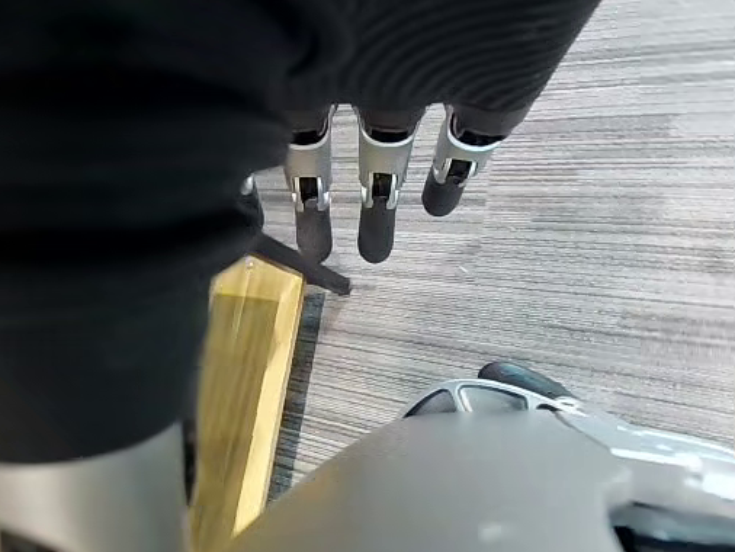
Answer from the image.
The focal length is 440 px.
Query: What is the distance between the camera and the grey striped carpet floor at (625, 193)? Roughly is fine. Reply in plain English. If something is missing from the image, reply NOT_FOUND.
Result: The camera's distance to the grey striped carpet floor at (625, 193) comes out to 0.53 m.
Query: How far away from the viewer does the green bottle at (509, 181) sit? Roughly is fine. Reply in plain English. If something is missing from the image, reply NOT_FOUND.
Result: NOT_FOUND
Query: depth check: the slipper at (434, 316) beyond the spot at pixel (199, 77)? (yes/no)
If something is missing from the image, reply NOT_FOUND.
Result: NOT_FOUND
